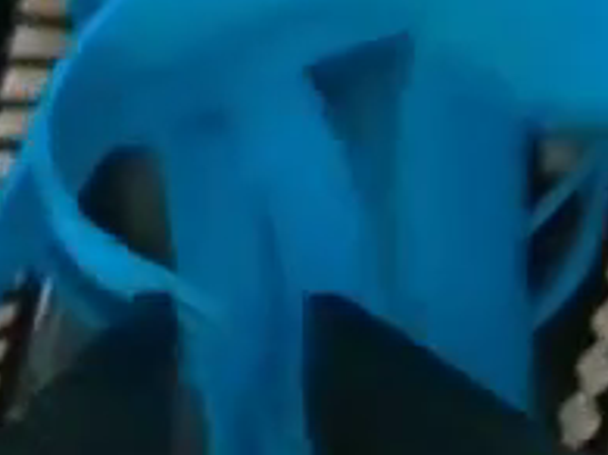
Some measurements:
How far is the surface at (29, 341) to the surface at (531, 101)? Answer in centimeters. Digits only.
10.3

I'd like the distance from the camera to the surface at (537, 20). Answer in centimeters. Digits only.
10.6

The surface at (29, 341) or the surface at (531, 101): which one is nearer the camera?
surface at (531, 101)

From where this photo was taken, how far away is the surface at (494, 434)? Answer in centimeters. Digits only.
7.7

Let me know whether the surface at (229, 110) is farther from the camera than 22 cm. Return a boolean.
false

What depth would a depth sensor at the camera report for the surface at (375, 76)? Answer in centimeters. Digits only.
10.8

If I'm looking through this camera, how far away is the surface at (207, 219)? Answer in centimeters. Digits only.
10.6

